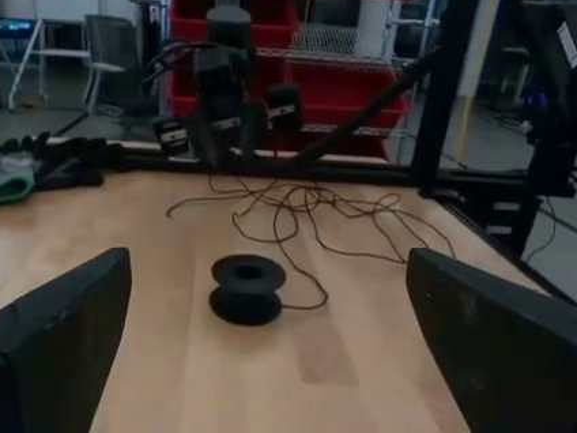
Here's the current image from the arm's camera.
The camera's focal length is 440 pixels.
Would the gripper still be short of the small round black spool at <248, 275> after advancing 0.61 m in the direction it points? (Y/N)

N.

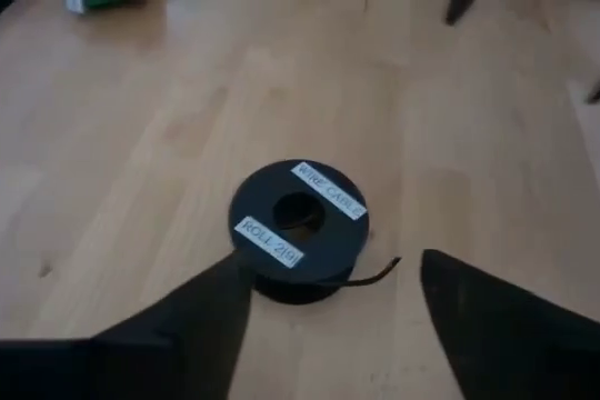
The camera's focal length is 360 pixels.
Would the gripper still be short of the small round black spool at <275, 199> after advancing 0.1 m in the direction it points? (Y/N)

N.

